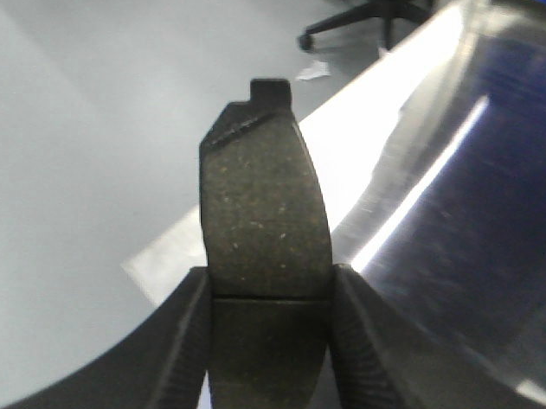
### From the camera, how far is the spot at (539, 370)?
About 28.8 centimetres

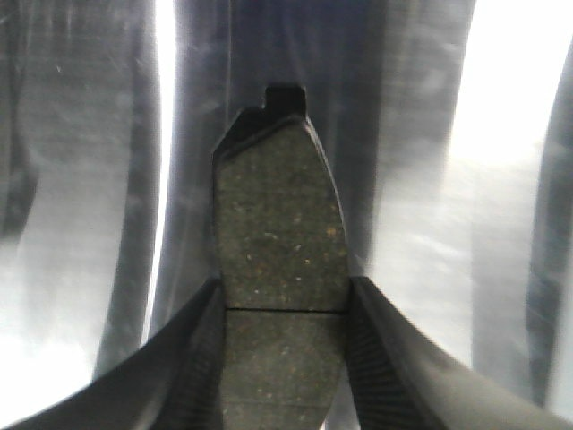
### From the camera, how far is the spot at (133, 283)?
About 20.6 centimetres

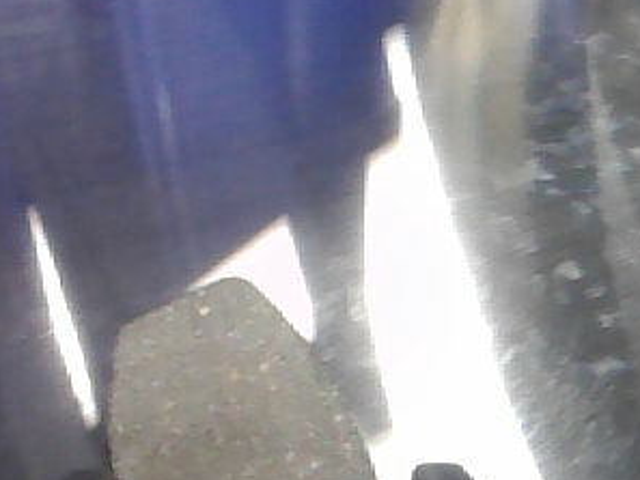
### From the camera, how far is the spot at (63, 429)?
About 33.9 centimetres

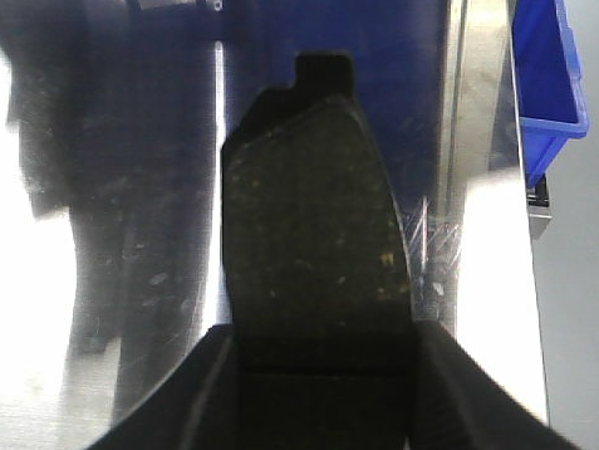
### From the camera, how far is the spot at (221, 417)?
About 9.9 centimetres

